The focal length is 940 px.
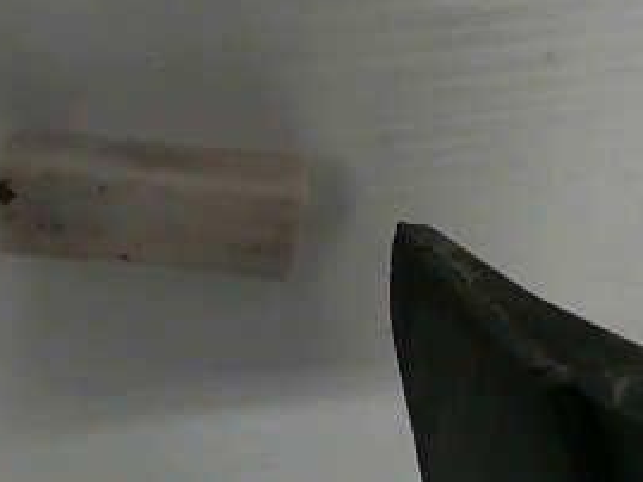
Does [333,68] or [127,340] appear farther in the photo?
[127,340]

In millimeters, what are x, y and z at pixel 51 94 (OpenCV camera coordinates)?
(-46, -25, 154)

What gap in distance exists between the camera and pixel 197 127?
0.161 metres

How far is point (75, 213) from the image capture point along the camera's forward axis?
156 mm

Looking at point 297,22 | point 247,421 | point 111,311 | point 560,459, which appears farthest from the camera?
point 247,421

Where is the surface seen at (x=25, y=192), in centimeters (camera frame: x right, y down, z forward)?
(-5.0, -0.8, 15.2)

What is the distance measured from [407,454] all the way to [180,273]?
0.071m

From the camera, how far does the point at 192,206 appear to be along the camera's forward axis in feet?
0.521

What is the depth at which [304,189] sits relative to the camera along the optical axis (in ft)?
0.533

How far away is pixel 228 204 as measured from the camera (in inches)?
6.27

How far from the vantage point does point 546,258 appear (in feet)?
0.619

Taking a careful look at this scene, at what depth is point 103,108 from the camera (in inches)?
6.17

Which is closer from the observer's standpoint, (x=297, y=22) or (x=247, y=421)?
(x=297, y=22)

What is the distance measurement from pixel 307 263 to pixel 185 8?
5.7cm

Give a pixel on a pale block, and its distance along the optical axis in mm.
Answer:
[149,204], 157 mm

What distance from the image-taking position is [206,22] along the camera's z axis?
0.150 metres
